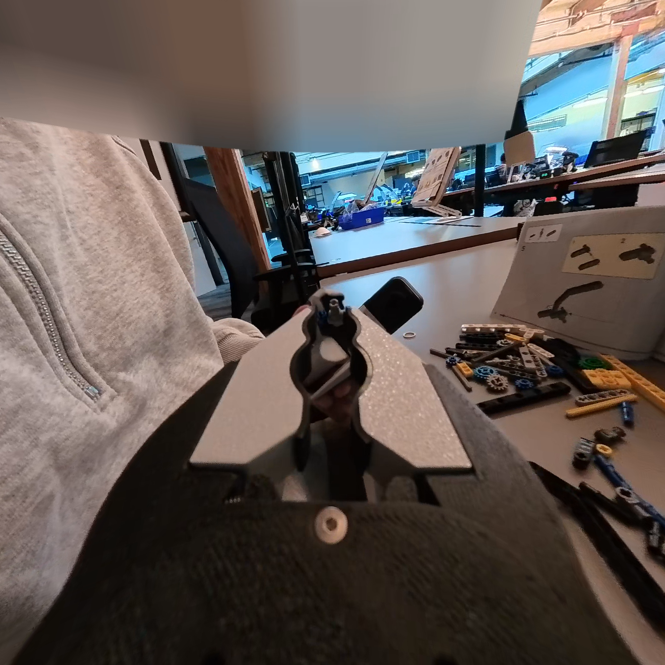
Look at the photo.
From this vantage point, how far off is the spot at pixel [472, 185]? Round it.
Looks like 444 cm.
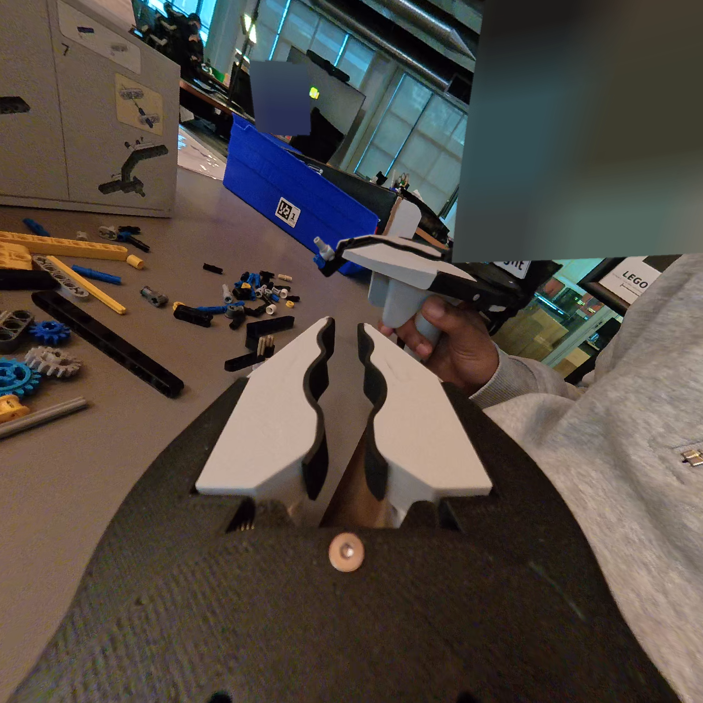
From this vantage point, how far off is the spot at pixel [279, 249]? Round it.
Looks like 41 cm.
